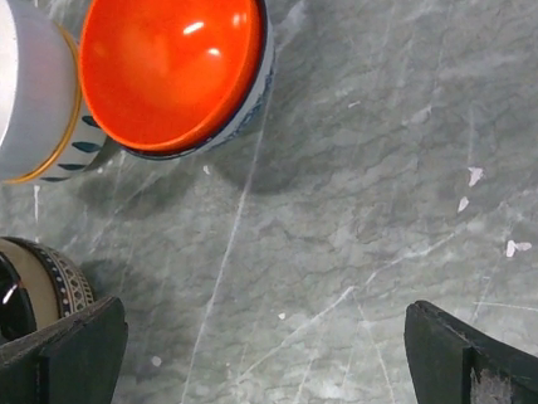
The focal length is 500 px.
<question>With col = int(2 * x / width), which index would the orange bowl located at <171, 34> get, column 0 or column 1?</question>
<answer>Column 0.</answer>
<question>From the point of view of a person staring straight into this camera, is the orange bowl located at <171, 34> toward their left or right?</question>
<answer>Right.</answer>
